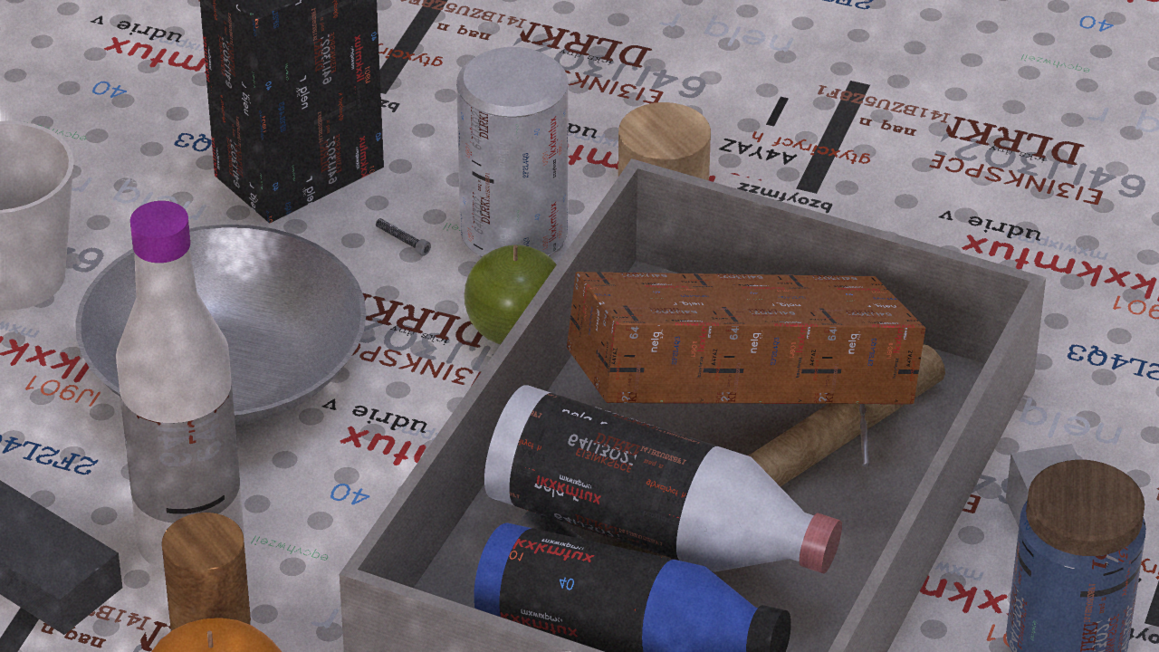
Along the viewing direction, how far away is the jar located at x=1077, y=560, in feet?

6.0 feet.

From the camera's viewpoint, is the bottle located at x=174, y=388 closer in than the spot at x=713, y=33?

Yes.

Work out how far the spot at x=497, y=39 is from the camera's viewpoint. Give it in feet.

7.6 feet.

Estimate how far from the lens the can located at x=512, y=150 is. Give it in feet.

6.8 feet.

